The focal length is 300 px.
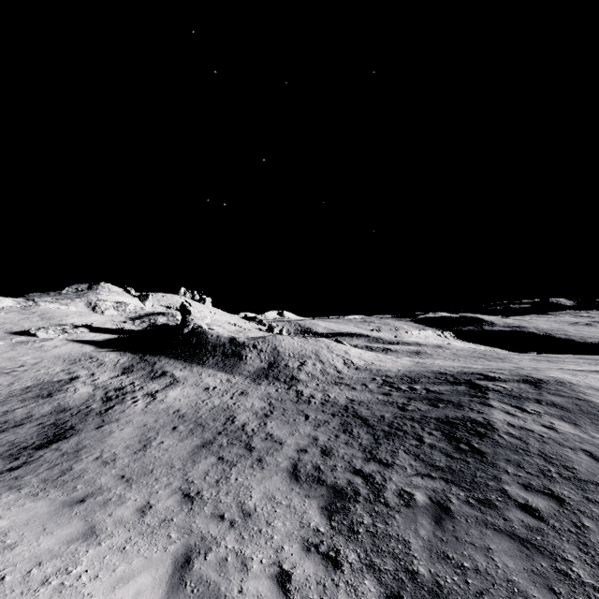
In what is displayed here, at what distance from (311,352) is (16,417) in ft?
69.5

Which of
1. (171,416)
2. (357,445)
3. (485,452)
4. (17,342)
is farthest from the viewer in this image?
(17,342)

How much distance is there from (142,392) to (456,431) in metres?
17.9

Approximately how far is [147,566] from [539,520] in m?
8.25

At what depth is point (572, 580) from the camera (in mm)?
5242

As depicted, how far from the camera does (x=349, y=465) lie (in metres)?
9.46

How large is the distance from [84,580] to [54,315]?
43.4m

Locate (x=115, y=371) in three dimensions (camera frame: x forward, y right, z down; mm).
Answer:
(24406, -14987, 5835)

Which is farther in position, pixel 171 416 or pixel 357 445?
pixel 171 416

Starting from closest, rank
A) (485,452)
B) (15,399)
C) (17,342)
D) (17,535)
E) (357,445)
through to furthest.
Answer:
1. (17,535)
2. (485,452)
3. (357,445)
4. (15,399)
5. (17,342)

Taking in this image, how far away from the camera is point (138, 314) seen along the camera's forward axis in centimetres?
4750

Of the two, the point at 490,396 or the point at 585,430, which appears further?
the point at 490,396

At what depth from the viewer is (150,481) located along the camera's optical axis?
8844mm

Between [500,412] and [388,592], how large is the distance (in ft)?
33.2

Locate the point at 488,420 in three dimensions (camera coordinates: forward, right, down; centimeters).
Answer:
(1177, 741, 476)

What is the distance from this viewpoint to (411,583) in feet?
17.6

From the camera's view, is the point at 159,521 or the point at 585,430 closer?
the point at 159,521

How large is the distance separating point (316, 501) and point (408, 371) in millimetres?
18708

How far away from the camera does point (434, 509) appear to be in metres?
7.18

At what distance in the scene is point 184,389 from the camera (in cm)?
1981

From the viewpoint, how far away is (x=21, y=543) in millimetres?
6184

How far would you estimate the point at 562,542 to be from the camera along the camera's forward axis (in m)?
6.07

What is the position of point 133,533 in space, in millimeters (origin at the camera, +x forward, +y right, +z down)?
(6609, -3666, 5153)
